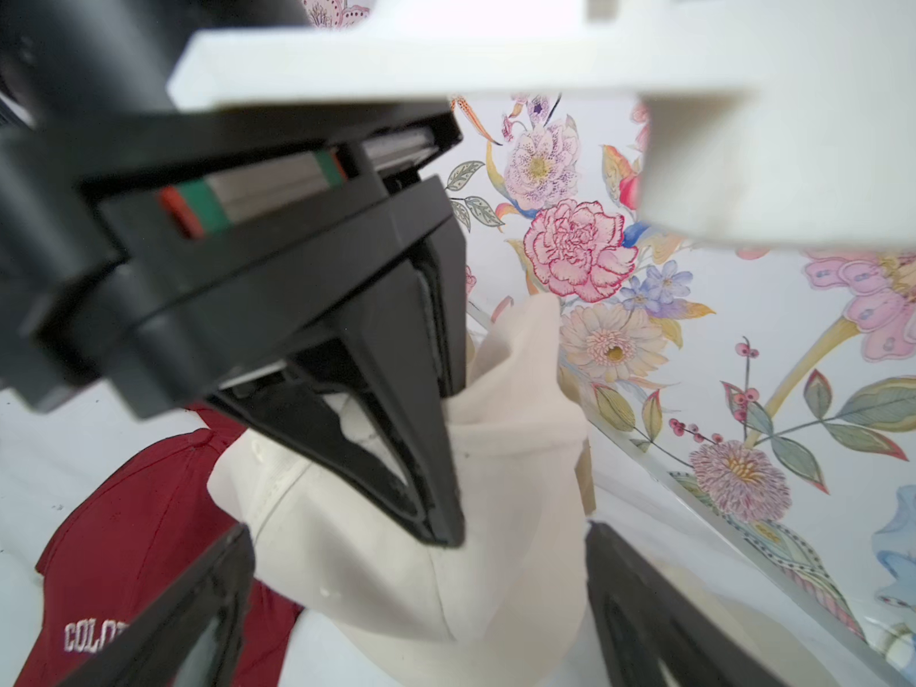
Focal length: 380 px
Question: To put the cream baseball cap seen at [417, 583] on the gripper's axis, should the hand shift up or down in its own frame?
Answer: down

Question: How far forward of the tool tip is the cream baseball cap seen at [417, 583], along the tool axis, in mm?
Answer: 7 mm

